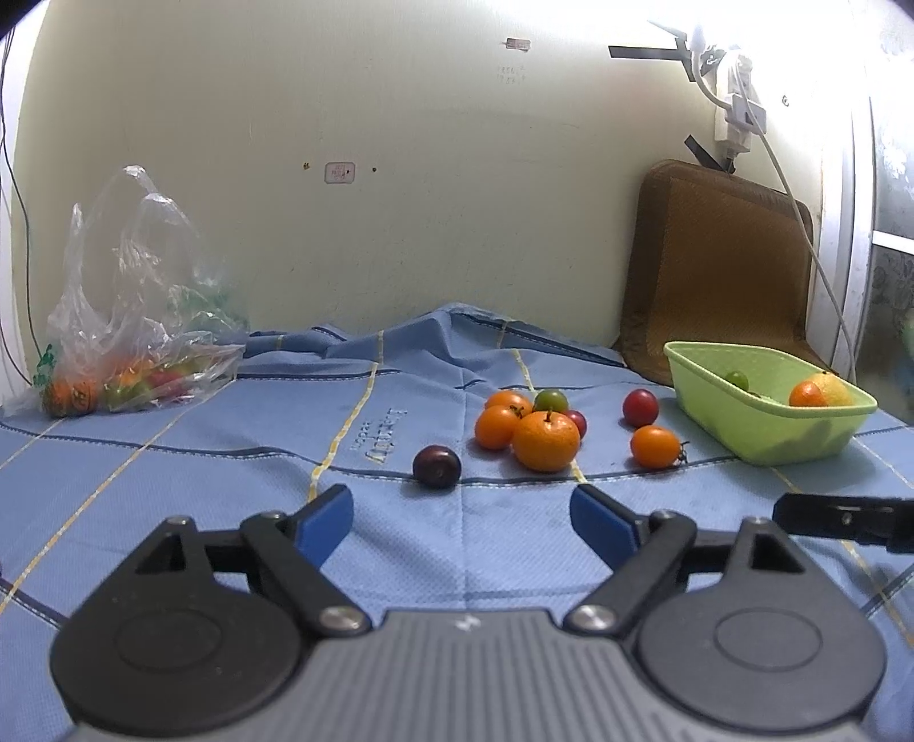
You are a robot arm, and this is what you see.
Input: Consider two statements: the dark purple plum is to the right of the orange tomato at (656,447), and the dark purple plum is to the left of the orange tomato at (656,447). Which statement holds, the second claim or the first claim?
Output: the second claim
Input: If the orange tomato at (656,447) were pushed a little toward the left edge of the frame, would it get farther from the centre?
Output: no
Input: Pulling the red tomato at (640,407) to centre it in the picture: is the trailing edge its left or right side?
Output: right
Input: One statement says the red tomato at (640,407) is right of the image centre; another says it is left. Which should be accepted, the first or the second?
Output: the first
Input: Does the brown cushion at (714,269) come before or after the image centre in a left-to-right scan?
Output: after
